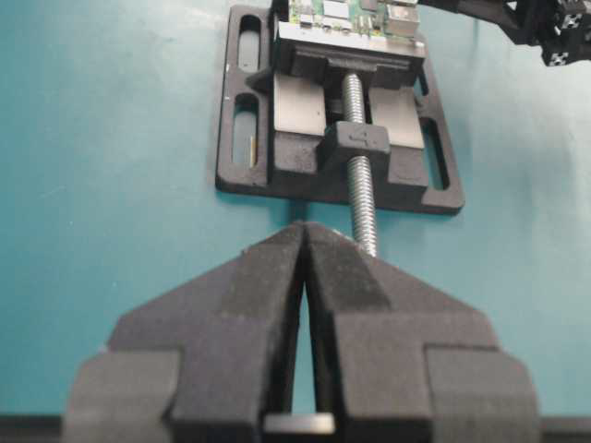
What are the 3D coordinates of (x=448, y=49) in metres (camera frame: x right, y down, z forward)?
(0.144, -0.149, 0.518)

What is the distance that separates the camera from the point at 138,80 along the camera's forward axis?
1.370 ft

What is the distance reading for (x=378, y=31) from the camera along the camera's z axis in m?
0.408

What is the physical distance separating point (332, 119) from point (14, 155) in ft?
0.681

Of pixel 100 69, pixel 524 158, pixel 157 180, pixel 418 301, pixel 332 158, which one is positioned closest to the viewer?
pixel 418 301

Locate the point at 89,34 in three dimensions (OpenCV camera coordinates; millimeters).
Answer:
(-146, -137, 437)

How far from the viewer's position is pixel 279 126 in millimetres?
371

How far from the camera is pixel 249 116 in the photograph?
41.7 cm

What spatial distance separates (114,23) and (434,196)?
274 millimetres

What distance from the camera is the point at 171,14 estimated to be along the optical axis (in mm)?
473

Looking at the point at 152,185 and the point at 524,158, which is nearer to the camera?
the point at 152,185

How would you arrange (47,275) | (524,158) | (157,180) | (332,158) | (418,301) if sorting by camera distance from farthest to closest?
(524,158) → (157,180) → (332,158) → (47,275) → (418,301)

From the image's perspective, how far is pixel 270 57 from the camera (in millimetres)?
440

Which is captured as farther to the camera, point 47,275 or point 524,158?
point 524,158

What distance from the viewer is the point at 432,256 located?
1.220 ft

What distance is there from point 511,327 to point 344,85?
0.186m

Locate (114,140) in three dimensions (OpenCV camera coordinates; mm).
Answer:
(-110, -50, 379)

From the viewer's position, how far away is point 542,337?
350 mm

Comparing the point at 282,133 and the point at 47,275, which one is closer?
the point at 47,275

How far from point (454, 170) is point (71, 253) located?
25.9cm

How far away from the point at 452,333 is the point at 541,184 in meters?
0.397

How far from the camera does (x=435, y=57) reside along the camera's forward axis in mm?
506

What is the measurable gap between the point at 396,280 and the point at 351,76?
0.316 m
